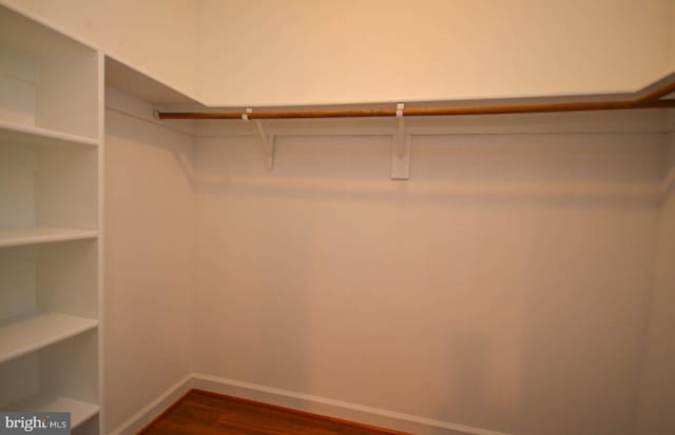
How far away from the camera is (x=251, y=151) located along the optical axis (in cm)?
198

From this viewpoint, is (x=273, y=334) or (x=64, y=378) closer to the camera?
(x=64, y=378)

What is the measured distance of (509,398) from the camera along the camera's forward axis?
1.67m

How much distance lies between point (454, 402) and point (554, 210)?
1226 mm

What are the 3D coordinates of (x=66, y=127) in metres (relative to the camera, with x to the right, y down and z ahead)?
(-1.02, -0.34, 1.12)

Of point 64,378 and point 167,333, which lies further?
point 167,333

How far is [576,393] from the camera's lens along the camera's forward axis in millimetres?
1590

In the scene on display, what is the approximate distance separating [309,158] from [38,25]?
4.09 feet

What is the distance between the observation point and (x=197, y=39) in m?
2.00

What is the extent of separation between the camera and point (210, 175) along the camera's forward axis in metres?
2.05

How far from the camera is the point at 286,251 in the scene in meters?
1.95

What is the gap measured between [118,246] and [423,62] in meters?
1.95

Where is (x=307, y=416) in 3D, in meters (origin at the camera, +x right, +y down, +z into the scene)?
(-0.19, 1.28, 1.92)

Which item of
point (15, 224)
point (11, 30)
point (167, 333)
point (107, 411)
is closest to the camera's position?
point (11, 30)

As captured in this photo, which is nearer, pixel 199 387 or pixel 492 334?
pixel 492 334

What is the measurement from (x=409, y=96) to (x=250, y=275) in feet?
4.95

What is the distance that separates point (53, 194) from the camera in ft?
3.82

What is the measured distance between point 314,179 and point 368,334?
1.02 m

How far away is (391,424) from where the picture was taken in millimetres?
1823

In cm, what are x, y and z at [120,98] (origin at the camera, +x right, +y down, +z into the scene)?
(-112, -62, 155)

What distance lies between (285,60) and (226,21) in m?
0.50

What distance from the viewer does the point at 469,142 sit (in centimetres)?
167

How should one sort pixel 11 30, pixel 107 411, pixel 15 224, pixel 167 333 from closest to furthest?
pixel 11 30, pixel 15 224, pixel 107 411, pixel 167 333
